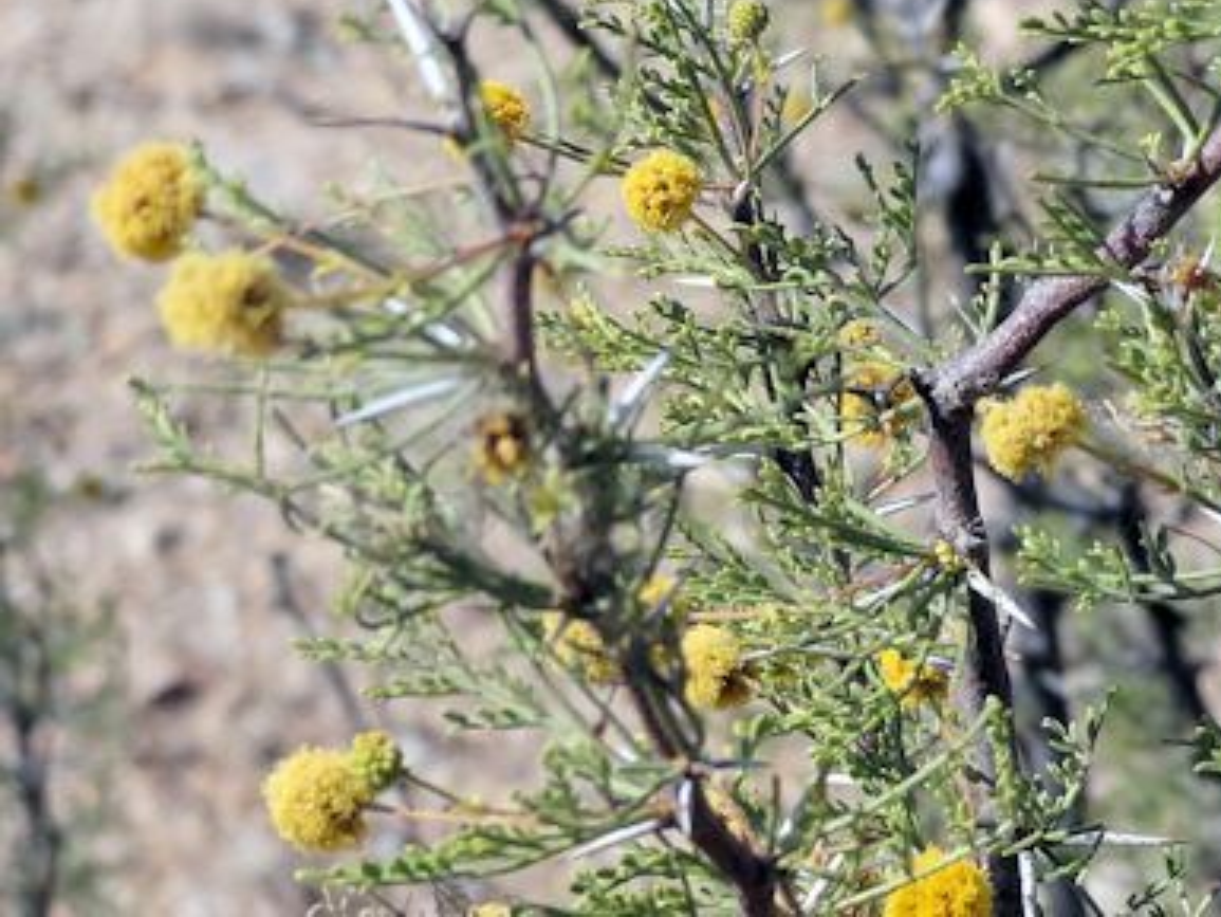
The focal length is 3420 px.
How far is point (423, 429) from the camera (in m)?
0.272
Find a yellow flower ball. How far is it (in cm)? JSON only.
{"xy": [223, 303], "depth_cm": 26.0}
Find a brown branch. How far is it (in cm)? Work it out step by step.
Location: (978, 629)
Endpoints: (927, 401), (1010, 909)
Apparent size = √((1010 - 927)² + (909 - 401)²) = 515 px
True size ≈ 5.1 cm
Depth = focal length × true size / apparent size = 3420 × 5.1 / 515 = 33.9 cm
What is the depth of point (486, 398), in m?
0.273
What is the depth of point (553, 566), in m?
0.279
